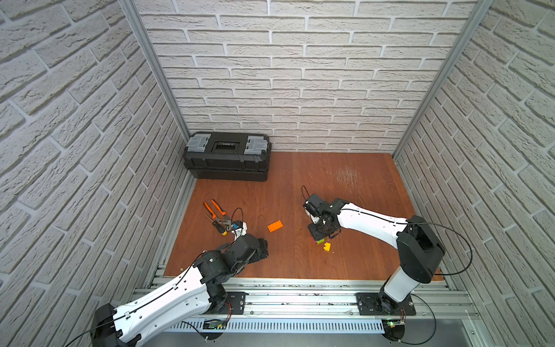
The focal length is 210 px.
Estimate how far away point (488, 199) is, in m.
0.692
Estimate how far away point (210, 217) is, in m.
0.966
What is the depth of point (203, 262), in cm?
54.4
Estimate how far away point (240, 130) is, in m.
1.142
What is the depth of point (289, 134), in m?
1.161
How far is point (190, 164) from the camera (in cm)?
100.8
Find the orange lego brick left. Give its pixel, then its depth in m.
(277, 224), 0.947 m
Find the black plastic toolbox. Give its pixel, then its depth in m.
(229, 156), 0.984 m
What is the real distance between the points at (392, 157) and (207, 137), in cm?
105.2
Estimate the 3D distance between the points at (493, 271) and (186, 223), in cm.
116.5
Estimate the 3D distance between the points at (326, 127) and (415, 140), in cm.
46.8
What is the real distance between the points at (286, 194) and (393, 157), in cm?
69.8
